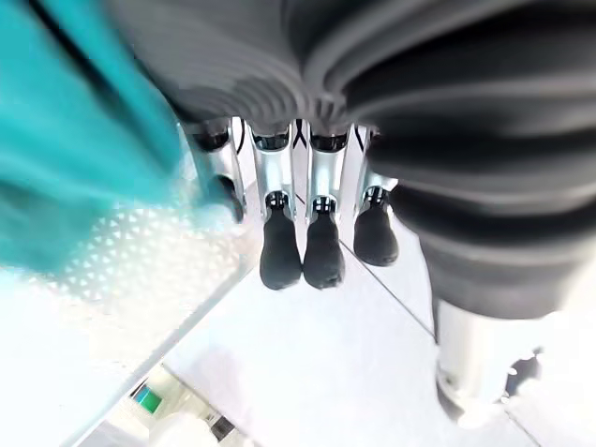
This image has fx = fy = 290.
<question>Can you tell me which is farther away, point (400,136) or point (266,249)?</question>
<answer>Point (266,249)</answer>
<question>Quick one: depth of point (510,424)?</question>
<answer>About 64.3 cm</answer>
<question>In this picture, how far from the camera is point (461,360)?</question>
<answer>About 7.5 cm</answer>
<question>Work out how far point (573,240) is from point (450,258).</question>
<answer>About 2.1 cm</answer>
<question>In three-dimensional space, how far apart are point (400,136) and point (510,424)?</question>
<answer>About 89.8 cm</answer>
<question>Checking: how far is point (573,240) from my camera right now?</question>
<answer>About 5.2 cm</answer>
